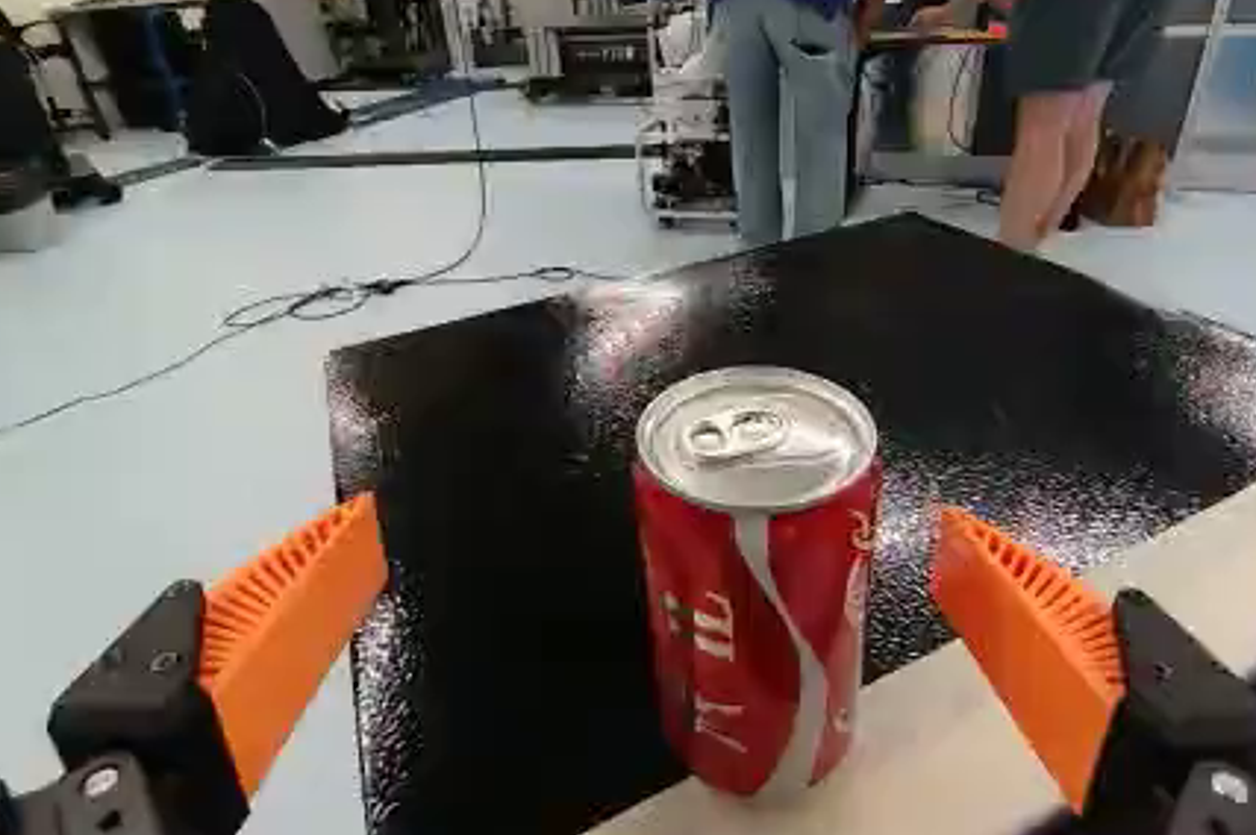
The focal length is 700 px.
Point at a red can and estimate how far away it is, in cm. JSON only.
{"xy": [757, 457], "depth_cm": 15.1}
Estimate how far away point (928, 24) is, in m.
2.736
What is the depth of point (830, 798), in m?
0.187
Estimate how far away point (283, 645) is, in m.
0.134
